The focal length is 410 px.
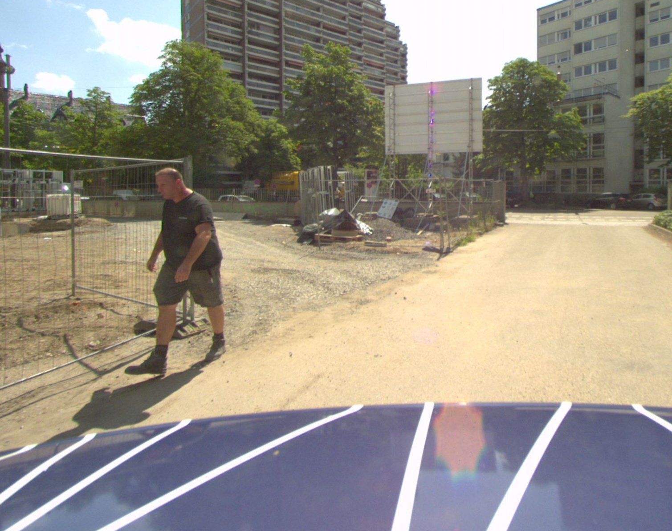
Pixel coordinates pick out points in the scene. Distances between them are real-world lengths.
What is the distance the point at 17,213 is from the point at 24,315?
20421 mm

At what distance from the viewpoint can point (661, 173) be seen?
122 ft

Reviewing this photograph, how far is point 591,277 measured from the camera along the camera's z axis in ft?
23.0

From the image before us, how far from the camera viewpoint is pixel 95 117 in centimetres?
3831

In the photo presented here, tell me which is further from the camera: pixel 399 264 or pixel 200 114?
pixel 200 114

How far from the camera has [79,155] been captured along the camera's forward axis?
37.5 metres

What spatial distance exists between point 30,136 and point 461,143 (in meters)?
42.1

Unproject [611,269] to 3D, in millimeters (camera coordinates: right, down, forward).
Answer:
(5736, 170, 7547)

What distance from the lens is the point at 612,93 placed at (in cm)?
3491

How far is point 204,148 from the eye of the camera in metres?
33.8

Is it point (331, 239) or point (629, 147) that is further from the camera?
point (629, 147)

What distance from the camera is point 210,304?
4106mm

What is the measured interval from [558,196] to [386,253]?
38327 mm

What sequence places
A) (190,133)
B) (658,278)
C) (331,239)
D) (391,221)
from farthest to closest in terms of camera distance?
(190,133)
(391,221)
(331,239)
(658,278)

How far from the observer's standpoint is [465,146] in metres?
17.9

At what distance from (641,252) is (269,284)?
911 centimetres

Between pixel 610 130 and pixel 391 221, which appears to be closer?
pixel 391 221

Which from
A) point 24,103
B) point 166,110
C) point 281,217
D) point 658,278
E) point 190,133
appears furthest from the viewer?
point 24,103

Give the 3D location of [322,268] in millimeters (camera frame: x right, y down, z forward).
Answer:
(-197, 53, 9873)

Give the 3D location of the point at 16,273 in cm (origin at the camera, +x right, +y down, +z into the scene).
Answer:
(-659, 3, 1068)

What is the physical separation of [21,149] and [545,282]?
47.5 meters

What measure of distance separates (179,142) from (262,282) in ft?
85.4

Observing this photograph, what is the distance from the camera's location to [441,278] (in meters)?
7.91
